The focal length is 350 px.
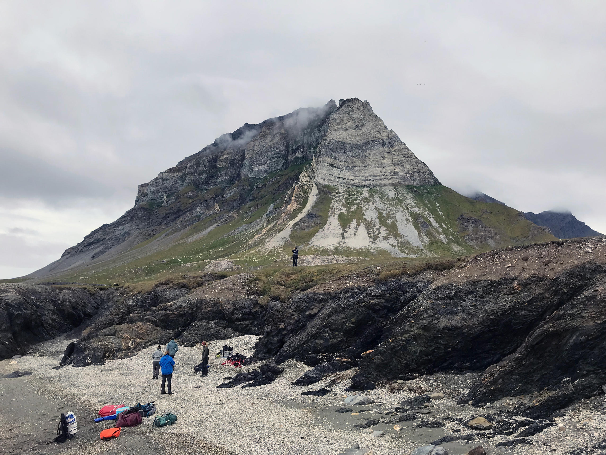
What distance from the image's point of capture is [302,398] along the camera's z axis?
22.0 metres

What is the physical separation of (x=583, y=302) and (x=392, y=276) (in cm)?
1436

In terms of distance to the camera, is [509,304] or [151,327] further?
[151,327]

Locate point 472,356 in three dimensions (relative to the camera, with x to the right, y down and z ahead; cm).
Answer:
(1027, 779, 2094)

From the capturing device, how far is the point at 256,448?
14.8 m

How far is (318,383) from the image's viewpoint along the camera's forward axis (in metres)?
24.3

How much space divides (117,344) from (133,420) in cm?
2068

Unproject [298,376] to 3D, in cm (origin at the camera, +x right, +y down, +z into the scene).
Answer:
(-35, 1132, 2622)

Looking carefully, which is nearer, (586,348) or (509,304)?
(586,348)

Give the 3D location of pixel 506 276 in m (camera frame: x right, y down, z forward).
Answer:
(13.26, 3.16, 22.48)

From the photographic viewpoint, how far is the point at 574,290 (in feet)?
61.7

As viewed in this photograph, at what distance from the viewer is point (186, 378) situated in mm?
28219

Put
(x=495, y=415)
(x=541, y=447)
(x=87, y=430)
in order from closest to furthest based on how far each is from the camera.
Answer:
1. (x=541, y=447)
2. (x=495, y=415)
3. (x=87, y=430)

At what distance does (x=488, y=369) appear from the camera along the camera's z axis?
19.0 m

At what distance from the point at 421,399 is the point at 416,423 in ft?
9.46

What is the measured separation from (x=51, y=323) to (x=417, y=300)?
5323 centimetres

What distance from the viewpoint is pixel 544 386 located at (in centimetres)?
1560

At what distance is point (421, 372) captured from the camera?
21.6 m

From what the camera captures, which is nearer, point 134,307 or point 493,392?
point 493,392

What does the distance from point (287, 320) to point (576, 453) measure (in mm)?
24217

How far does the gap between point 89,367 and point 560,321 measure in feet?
123

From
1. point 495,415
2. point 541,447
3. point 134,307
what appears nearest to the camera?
point 541,447

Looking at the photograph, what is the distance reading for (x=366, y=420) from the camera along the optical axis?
1706 centimetres
